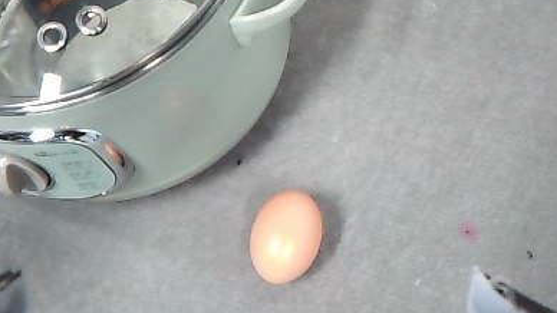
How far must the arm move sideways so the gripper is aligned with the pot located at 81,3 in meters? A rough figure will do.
Left 0.13 metres
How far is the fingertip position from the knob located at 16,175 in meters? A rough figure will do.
Approximately 0.28 metres
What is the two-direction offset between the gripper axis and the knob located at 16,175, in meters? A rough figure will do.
Left 0.14 metres, then down 0.07 metres
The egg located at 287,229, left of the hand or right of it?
Right
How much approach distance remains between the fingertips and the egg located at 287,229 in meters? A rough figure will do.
Approximately 0.23 metres
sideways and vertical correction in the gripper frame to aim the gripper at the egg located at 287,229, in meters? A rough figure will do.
Right 0.02 metres, then down 0.10 metres
